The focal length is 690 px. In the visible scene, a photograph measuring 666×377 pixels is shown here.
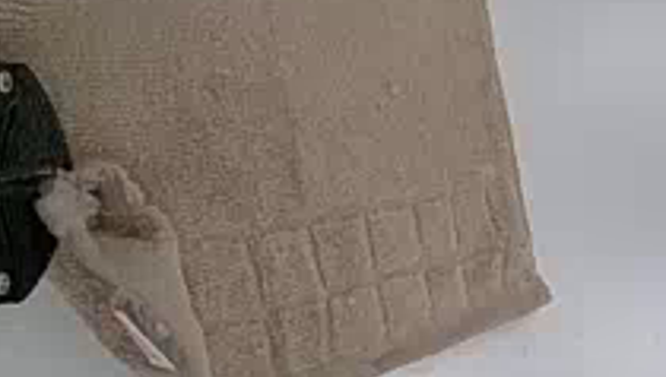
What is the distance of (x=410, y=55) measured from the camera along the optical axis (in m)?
0.324

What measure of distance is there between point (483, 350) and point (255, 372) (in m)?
0.138

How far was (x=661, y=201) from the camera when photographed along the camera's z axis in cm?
48.5

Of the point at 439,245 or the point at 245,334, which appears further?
the point at 439,245

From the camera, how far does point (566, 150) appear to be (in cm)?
41.2

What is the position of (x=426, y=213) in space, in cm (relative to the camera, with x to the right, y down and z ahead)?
(4.3, 1.2, 32.0)

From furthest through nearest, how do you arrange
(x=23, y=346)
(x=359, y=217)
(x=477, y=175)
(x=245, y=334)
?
(x=477, y=175) → (x=359, y=217) → (x=245, y=334) → (x=23, y=346)

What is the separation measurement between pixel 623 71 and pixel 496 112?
0.533ft

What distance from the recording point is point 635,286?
446mm

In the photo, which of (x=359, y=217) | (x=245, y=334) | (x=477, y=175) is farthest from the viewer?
(x=477, y=175)

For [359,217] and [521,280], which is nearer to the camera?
[359,217]

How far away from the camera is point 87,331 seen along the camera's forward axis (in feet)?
0.705

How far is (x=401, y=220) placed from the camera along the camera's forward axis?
30.9 centimetres

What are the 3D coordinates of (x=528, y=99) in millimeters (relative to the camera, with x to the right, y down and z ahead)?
(109, -50, 391)

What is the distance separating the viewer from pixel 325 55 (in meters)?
0.288

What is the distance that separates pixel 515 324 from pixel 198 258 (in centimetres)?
19.1

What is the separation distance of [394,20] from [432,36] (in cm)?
2.7

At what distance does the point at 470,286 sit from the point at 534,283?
0.052 m

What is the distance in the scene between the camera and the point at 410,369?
1.014 ft

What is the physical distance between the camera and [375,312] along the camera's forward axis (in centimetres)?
29.2

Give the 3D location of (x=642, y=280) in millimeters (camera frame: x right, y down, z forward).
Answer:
(199, 59, 453)

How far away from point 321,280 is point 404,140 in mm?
80

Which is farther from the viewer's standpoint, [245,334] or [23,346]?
[245,334]
